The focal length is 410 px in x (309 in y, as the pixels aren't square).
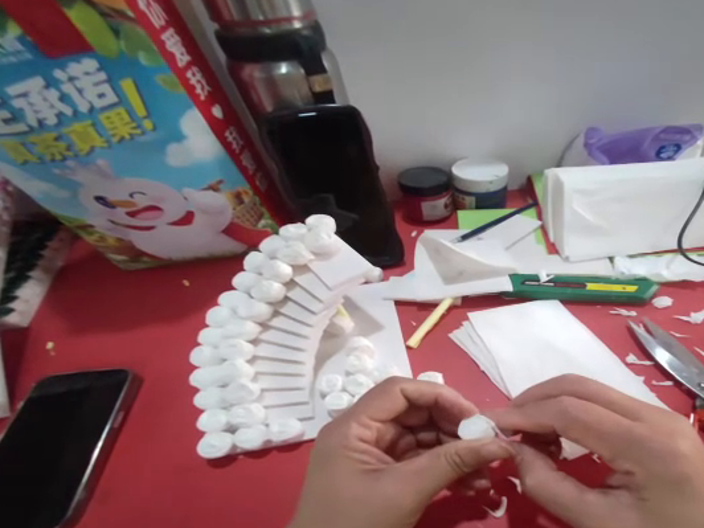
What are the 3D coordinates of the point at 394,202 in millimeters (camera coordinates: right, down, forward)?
(48, -84, 479)

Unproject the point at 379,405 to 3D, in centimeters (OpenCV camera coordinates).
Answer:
(1.1, 8.8, 18.6)

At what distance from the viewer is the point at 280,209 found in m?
0.451

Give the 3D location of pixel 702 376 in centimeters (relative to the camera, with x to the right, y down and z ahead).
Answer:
(24.5, 9.7, 22.7)

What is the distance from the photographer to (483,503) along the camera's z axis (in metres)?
0.197

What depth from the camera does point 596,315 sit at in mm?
307

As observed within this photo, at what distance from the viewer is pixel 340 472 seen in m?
0.169

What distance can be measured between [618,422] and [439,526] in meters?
0.147

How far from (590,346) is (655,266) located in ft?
0.471

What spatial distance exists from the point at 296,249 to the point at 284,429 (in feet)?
0.533

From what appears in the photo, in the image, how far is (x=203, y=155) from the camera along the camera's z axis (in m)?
0.385

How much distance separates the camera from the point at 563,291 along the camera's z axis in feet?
1.074

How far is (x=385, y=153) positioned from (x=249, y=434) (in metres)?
0.385

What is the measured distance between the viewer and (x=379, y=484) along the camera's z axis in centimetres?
15.9

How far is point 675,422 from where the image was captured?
0.125 meters

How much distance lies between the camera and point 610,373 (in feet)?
0.819

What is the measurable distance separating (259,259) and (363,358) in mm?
118
